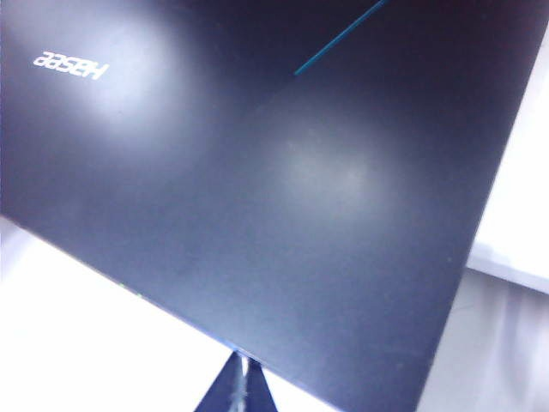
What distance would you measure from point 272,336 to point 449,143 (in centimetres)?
7.4

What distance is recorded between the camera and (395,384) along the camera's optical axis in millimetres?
85

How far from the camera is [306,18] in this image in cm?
15.8

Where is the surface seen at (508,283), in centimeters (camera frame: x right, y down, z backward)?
(9.5, 3.3, -16.3)

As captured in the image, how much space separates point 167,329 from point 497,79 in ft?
0.538

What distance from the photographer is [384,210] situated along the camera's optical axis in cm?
10.7

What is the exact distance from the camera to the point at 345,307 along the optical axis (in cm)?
9.5

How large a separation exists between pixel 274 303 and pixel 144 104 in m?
0.096

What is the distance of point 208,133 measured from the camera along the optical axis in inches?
5.32

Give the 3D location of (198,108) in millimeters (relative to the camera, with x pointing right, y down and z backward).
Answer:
(-30, -35, -143)

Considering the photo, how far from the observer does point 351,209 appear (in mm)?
109

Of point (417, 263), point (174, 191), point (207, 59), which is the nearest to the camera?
point (417, 263)

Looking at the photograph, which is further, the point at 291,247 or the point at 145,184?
the point at 145,184

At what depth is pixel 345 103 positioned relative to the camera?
0.130 meters

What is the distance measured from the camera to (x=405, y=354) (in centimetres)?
8.8

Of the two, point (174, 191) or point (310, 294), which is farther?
point (174, 191)

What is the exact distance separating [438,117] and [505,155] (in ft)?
0.106

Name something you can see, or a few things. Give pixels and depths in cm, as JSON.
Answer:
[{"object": "lid", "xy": [282, 214], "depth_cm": 11.2}]
